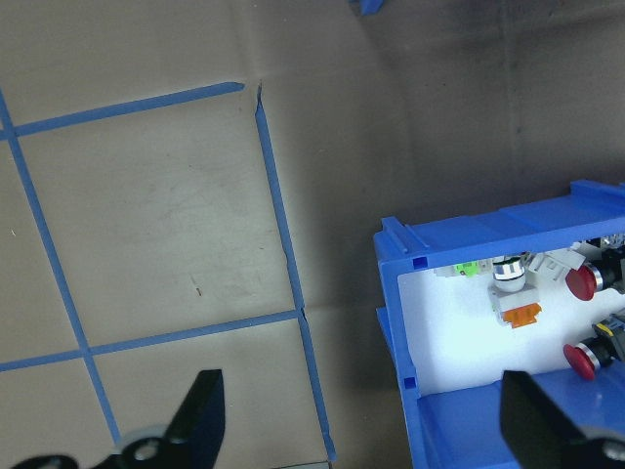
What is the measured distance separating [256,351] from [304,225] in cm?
15.3

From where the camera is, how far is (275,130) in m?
0.439

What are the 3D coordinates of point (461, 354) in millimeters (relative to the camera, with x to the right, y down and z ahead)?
(154, 127, 480)

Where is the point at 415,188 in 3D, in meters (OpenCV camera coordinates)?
(0.099, -0.047, 0.454)

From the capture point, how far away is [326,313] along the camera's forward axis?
0.489 m

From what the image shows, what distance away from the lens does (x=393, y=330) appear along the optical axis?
0.344 metres

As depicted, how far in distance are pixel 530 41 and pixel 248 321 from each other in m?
0.394

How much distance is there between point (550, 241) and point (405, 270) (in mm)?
107

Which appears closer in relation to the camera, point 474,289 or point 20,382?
point 474,289

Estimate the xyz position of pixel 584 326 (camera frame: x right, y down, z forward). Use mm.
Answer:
(278, 96, 469)

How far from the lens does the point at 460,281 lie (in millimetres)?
459

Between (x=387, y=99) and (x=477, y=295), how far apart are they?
21.7 centimetres

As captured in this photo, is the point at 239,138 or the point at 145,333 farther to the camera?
the point at 145,333

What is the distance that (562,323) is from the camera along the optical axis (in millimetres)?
469

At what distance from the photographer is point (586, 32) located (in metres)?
0.418

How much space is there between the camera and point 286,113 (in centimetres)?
43.6

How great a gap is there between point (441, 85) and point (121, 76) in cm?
30.3

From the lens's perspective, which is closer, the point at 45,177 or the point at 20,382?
the point at 45,177

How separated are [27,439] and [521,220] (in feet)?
1.945

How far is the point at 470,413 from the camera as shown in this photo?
44.5 centimetres

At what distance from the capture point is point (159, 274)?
47.7cm
